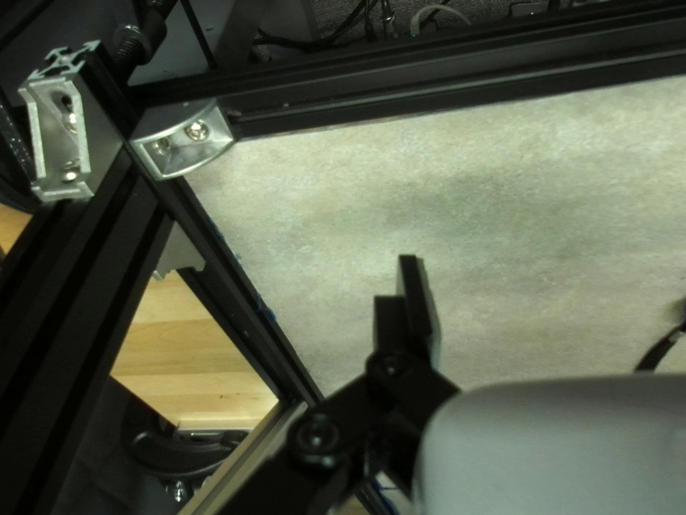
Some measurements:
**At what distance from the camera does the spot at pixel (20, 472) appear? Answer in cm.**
13.3 cm or so.

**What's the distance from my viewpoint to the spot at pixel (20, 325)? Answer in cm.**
The depth is 13.9 cm.

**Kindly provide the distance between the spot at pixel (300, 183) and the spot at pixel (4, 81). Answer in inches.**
Straight line: 4.5 in.

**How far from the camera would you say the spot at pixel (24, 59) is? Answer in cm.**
19.0 cm from the camera.

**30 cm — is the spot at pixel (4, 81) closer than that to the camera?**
yes

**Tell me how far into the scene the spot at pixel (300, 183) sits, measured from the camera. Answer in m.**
Depth: 0.217 m.

